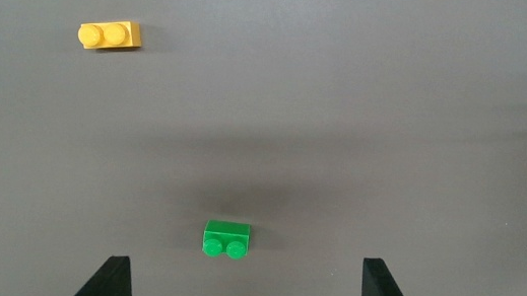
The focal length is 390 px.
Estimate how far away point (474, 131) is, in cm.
56.7
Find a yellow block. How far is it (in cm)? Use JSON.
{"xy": [115, 33], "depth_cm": 48.6}
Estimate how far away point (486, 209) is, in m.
0.59
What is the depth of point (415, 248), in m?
0.60
